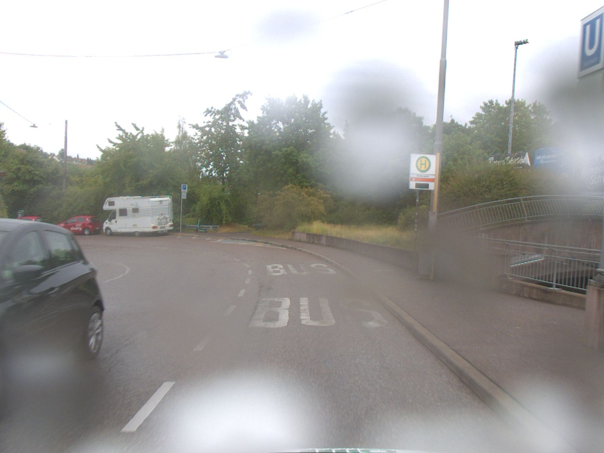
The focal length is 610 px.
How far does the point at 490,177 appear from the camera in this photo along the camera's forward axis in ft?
66.9

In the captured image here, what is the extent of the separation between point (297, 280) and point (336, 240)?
549 inches

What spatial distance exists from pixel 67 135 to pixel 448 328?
175ft

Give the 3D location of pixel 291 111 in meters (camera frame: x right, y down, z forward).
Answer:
(-0.79, -8.33, 46.10)

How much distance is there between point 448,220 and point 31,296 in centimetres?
1668

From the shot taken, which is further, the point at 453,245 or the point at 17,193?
the point at 17,193

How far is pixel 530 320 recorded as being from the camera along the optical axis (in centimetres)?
954

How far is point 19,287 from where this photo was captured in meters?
5.34

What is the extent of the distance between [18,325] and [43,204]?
55.9 meters

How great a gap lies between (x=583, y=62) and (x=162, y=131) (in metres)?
52.6

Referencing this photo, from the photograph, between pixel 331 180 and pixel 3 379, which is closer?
pixel 3 379

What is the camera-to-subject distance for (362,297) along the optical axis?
1364cm

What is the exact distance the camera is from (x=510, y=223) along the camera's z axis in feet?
64.1

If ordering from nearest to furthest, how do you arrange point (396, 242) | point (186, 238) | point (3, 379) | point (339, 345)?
point (3, 379) → point (339, 345) → point (396, 242) → point (186, 238)

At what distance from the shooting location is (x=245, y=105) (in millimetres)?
53948

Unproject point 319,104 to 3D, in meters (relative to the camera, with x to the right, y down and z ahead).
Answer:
(1.45, -9.36, 48.78)

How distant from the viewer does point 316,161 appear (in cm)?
4509

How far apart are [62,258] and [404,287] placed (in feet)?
31.1

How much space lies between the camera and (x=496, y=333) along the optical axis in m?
8.35

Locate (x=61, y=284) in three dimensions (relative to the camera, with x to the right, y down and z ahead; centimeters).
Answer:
(-238, 55, 610)

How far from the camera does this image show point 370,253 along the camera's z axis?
2539cm

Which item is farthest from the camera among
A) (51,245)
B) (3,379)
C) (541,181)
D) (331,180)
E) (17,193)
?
(17,193)
